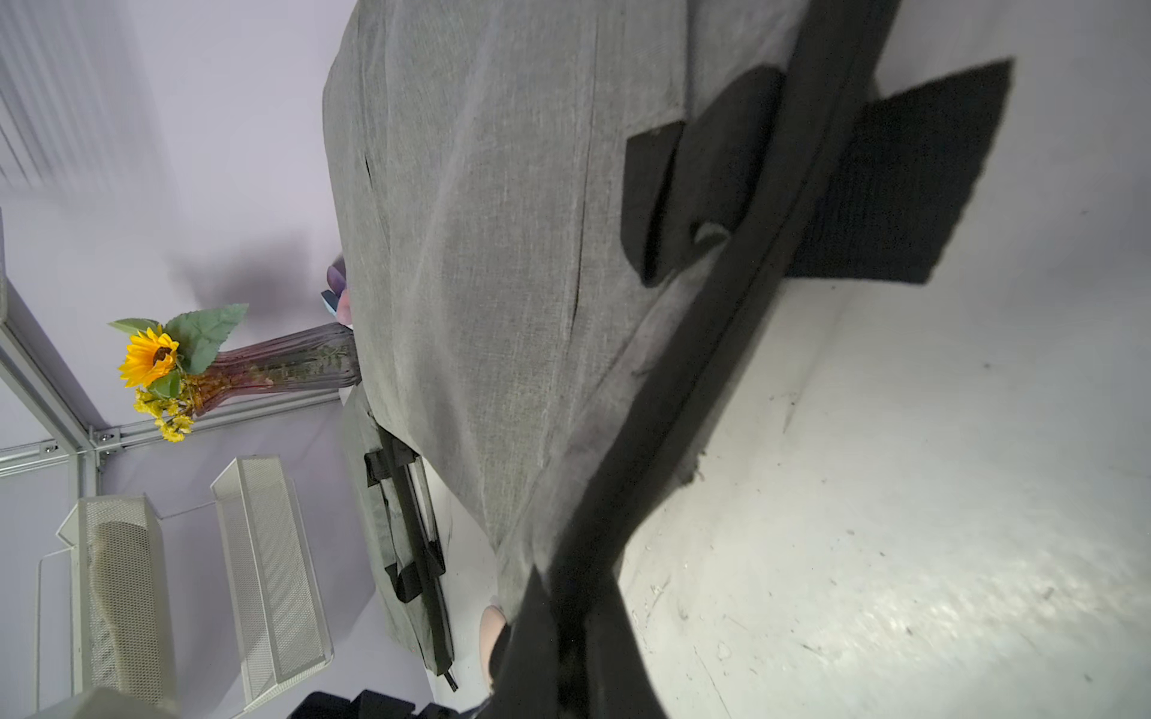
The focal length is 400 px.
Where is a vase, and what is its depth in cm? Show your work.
Location: (306, 360)
Opposite edges: (266, 341), (277, 392)
Size in the image = sqrt((277 - 266)**2 + (392 - 341)**2) = 52 px
Physical size ~ 7.5 cm
Depth = focal length * physical size / size in the image = 400 * 7.5 / 52 = 57.7 cm
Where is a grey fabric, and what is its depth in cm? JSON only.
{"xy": [489, 100], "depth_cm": 17.1}
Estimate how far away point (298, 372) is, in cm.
63.5
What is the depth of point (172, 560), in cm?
67.8
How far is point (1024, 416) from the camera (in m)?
0.108
